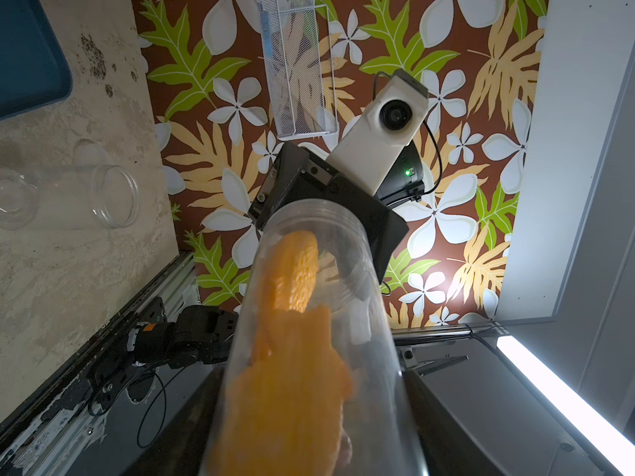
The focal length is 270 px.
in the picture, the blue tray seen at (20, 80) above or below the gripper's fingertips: Above
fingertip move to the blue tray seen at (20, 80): Left 32.6 centimetres / up 9.9 centimetres / forward 27.5 centimetres
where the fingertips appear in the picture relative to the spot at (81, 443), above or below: Above
